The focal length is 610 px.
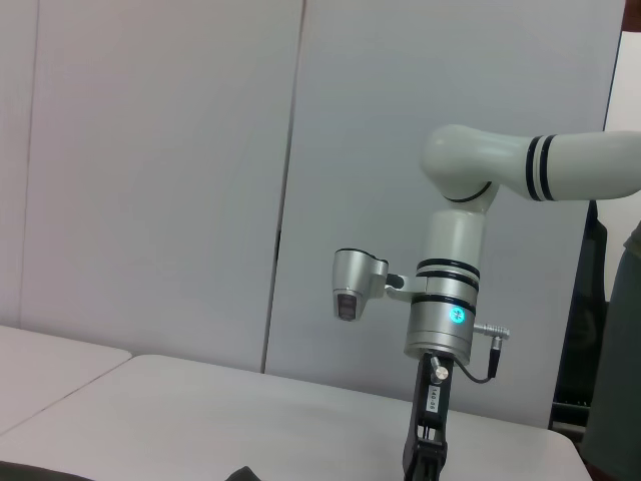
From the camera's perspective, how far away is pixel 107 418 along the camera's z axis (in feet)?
2.14

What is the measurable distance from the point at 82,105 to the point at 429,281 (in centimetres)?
58.4

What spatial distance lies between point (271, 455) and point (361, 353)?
239 mm

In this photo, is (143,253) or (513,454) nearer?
(513,454)

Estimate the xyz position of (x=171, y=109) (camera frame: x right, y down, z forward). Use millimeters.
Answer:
(-192, -182, 828)

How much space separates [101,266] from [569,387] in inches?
75.28

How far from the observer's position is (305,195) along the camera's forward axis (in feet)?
2.65

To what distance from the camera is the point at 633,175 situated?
0.46 meters

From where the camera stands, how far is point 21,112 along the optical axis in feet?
2.85

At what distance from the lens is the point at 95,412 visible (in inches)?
26.21

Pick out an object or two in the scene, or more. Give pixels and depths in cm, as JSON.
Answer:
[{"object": "table", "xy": [251, 411], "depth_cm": 71.4}]

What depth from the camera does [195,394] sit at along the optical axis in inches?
29.33

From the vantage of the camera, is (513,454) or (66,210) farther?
(66,210)

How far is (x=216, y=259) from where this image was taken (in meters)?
0.84

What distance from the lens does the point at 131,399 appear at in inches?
27.94

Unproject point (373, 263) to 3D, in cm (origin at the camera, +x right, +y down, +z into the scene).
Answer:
(5.1, 1.6, 52.3)
